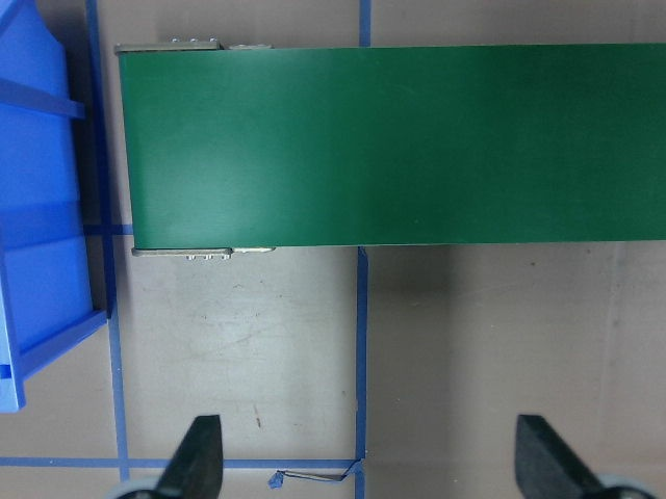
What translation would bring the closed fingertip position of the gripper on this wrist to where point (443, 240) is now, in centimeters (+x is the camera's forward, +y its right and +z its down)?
(22.2, 7.3, -6.6)

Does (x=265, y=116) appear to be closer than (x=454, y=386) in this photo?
Yes

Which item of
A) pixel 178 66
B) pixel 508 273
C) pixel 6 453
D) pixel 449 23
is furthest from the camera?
pixel 6 453

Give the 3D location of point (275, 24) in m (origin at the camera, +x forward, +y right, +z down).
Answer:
(0.424, -0.053, -0.200)

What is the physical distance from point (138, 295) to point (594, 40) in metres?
0.48

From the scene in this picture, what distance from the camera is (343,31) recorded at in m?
0.42

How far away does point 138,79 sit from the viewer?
36.5cm

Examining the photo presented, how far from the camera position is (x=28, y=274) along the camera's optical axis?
1.191ft

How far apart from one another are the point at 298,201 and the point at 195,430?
26.3cm

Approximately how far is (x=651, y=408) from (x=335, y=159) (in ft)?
1.32

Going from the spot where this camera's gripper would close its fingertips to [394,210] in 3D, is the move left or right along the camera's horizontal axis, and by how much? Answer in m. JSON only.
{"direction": "right", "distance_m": 0.034}

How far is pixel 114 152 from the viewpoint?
442 mm

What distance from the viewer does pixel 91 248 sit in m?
0.46

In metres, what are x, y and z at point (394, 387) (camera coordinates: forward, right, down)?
(0.477, 0.058, 0.134)

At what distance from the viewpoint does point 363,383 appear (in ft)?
1.56

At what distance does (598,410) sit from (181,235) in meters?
0.43

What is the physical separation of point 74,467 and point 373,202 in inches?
16.13

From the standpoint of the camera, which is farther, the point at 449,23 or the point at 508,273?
the point at 508,273

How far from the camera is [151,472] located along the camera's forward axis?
1.615 ft

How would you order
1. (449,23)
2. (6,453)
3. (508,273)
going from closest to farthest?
(449,23)
(508,273)
(6,453)

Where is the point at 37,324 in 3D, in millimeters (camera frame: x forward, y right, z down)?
(373, -231, 57)

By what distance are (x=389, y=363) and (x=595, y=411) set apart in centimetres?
21.3

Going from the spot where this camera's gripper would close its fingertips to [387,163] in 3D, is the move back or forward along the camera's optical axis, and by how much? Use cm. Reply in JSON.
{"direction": "forward", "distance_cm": 21.5}

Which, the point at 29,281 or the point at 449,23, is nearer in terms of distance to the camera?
the point at 29,281

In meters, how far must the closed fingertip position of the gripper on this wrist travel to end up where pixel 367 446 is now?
0.36

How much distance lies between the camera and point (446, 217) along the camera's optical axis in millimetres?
381

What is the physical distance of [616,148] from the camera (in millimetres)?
373
